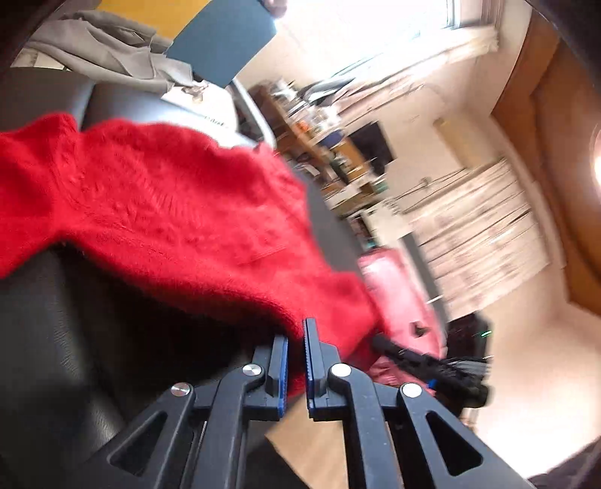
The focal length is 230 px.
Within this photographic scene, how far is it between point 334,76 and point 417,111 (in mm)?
1467

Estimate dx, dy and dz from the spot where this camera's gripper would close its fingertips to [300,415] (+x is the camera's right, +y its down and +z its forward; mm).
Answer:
(7, 161, 120)

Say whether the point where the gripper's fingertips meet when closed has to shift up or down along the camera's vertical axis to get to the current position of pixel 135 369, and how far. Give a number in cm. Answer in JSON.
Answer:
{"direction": "down", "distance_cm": 4.7}

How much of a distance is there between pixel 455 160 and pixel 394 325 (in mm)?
2778

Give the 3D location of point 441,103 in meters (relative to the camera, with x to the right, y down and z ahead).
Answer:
(1.899, -2.068, 2.013)

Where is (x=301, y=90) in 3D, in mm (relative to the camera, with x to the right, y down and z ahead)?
(46, -1248, 1336)

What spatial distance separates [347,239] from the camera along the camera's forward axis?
88.5 cm

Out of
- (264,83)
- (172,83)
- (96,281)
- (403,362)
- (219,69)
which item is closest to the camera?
(96,281)

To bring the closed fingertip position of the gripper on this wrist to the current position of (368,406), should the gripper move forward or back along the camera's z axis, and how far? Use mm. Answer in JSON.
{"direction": "back", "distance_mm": 72}

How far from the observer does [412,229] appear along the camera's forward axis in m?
2.890

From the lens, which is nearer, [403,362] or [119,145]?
[119,145]

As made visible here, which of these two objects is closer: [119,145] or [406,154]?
[119,145]

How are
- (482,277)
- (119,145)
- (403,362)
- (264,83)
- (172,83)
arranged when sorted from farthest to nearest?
(482,277) → (264,83) → (172,83) → (403,362) → (119,145)

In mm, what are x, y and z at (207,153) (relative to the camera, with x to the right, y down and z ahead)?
(-113, -139, 256)

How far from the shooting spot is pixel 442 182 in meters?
2.614

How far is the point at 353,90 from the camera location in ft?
4.392

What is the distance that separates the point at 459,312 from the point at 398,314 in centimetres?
229.3

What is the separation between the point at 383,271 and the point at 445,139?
8.431ft

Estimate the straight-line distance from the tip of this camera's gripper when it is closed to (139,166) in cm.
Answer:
21.7

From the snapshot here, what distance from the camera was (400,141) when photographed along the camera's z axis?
8.266ft

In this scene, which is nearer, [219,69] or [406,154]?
[219,69]

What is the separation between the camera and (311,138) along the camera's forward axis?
142.8 cm

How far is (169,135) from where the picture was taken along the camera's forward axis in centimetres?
21.5

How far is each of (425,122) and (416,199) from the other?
114.9 cm

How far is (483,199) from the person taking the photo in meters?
2.345

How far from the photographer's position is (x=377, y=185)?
9.280ft

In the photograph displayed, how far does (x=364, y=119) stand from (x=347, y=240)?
1.861 m
